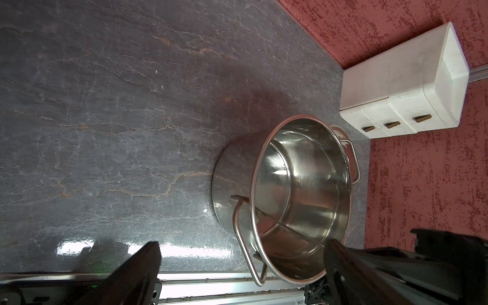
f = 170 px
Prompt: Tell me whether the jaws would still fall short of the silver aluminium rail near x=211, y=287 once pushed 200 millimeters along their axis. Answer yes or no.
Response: no

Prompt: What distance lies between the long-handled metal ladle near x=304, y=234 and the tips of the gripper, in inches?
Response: about 14.8 inches

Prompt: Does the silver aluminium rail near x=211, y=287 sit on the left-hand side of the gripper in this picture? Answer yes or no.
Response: yes

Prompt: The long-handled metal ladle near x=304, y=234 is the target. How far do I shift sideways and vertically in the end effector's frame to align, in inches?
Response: right 5.9 inches and down 10.5 inches

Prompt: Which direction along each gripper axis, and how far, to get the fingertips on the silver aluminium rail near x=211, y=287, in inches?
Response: left 2.6 inches, down 12.4 inches and forward 5.5 inches

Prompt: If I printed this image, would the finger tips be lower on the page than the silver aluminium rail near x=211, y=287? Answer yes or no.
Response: no

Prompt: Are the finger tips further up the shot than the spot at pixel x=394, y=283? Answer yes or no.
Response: yes

